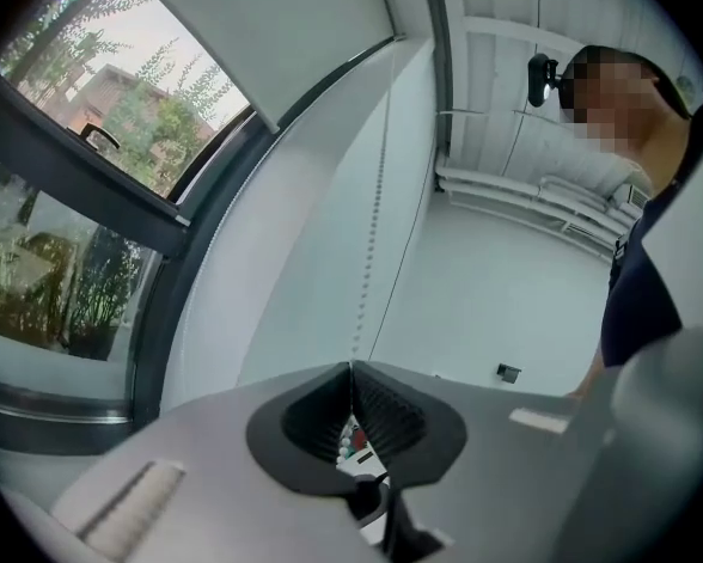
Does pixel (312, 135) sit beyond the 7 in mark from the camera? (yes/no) Yes
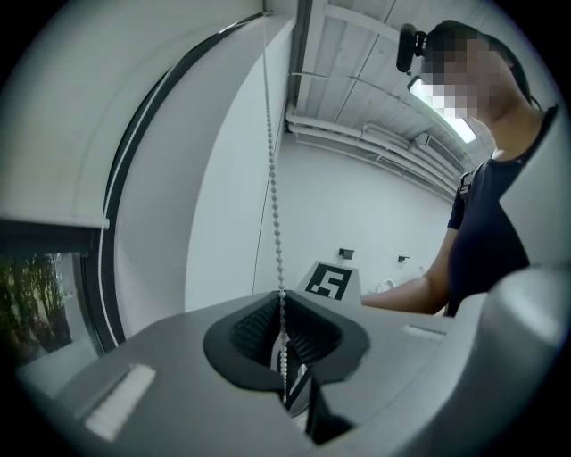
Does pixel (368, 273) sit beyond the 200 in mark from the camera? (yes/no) No
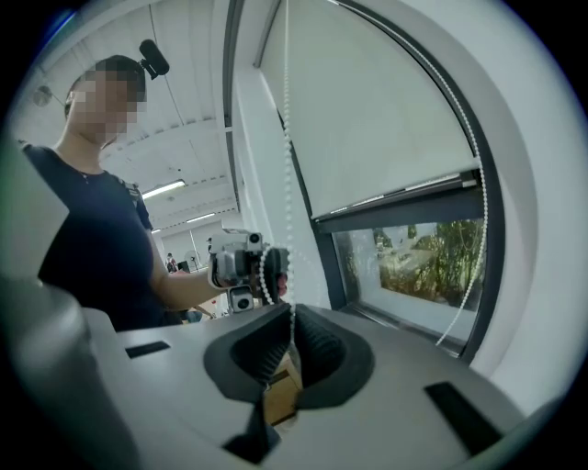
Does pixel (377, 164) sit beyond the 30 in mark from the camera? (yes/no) No
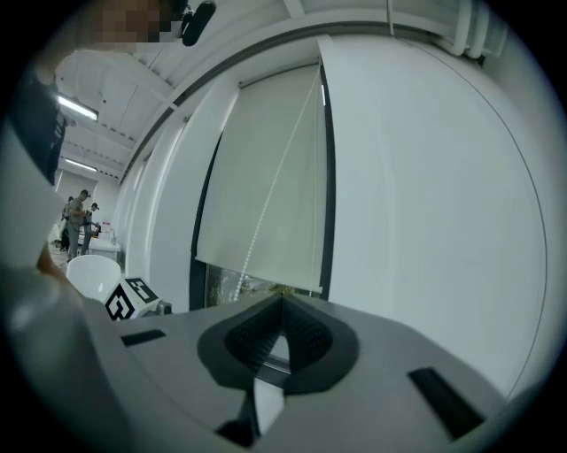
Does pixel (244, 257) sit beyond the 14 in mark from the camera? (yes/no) Yes
